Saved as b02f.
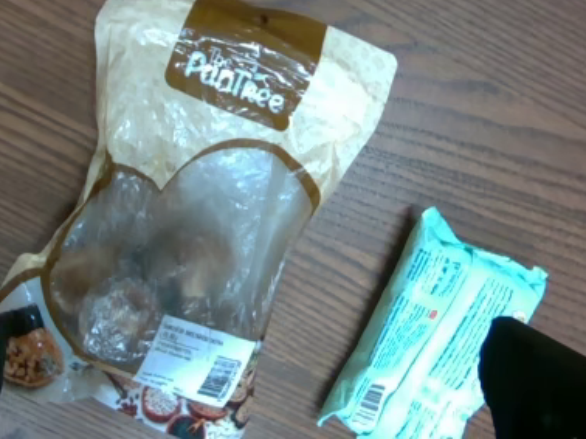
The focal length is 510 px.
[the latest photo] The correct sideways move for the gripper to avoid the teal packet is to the left.
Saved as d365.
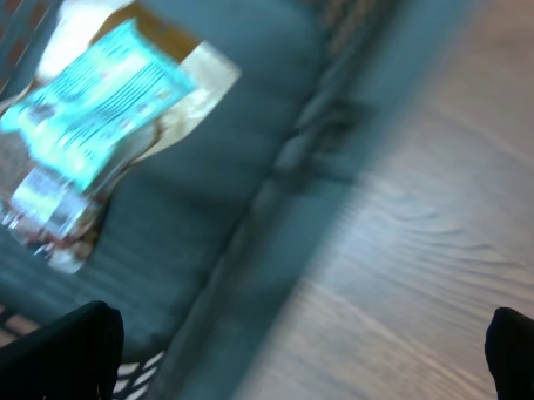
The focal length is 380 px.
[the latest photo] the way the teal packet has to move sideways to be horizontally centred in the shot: right.
